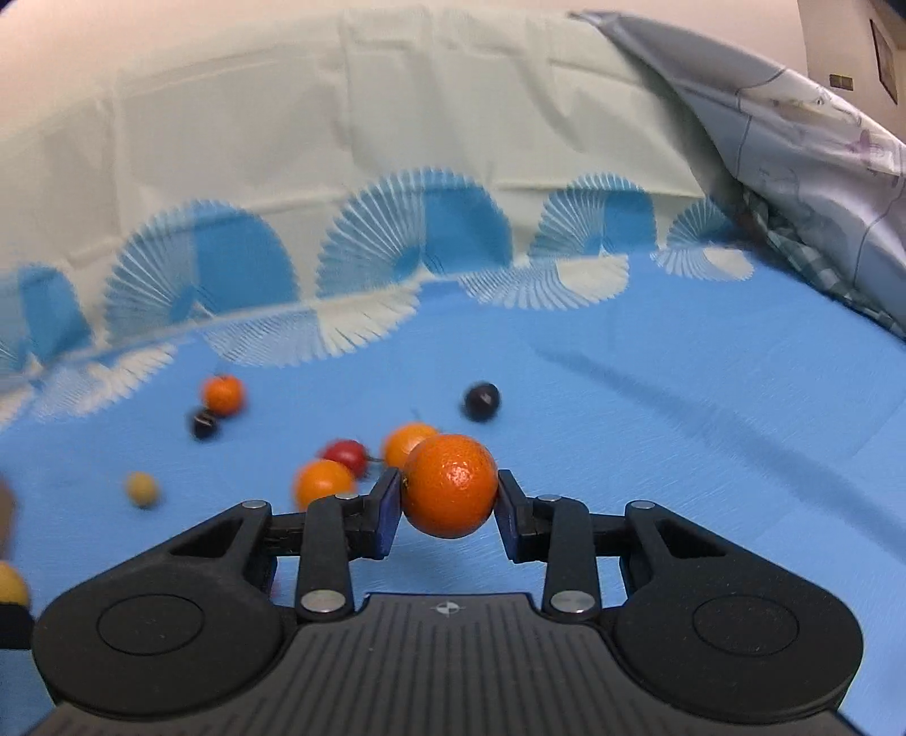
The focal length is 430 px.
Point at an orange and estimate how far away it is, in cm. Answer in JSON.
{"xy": [451, 474], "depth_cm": 12.4}
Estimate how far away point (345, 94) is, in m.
0.447
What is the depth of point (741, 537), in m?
0.189
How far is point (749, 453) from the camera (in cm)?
24.1
